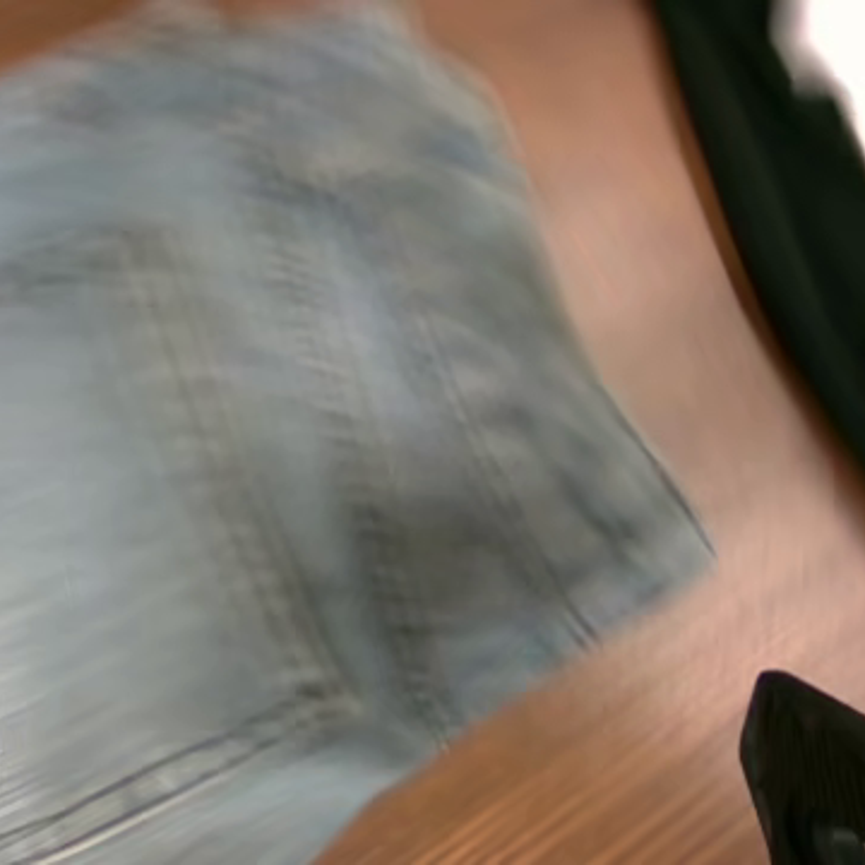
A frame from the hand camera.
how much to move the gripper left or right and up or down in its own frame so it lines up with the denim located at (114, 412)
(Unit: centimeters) 7.5 left, 2.3 down
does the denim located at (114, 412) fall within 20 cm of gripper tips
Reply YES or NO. YES.
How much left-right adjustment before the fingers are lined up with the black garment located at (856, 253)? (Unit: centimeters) 18.3 right
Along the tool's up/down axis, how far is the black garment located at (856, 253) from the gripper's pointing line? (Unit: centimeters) 0.5 up
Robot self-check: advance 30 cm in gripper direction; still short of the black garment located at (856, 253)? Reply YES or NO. NO.
